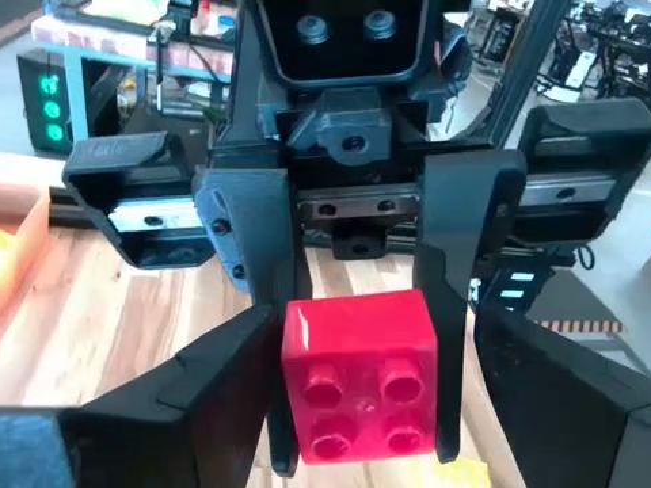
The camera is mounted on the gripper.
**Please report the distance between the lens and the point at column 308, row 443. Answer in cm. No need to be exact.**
Looks like 10cm.

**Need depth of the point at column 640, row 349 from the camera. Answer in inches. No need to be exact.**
80in or so.

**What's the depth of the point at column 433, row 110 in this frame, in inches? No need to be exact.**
Roughly 6in.

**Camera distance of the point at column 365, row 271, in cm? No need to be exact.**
It's roughly 67cm from the lens.

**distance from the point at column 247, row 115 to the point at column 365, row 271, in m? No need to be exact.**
Roughly 0.53m in a straight line.

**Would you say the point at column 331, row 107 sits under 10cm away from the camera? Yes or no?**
no

